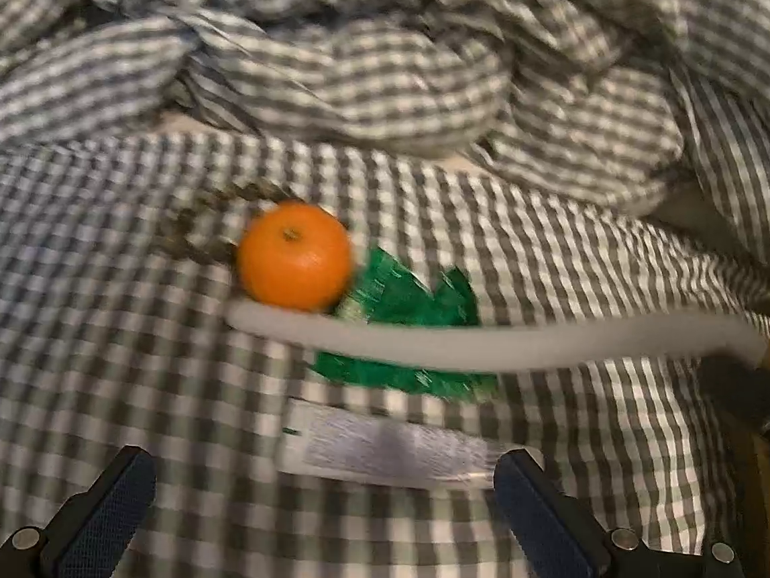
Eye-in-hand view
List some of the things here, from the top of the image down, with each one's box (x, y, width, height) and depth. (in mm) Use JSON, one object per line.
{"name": "beaded bracelet", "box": [154, 179, 143, 87], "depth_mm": 223}
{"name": "green plastic wrapper", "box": [313, 247, 185, 154], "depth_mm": 196}
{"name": "white packet", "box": [276, 399, 238, 89], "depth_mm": 170}

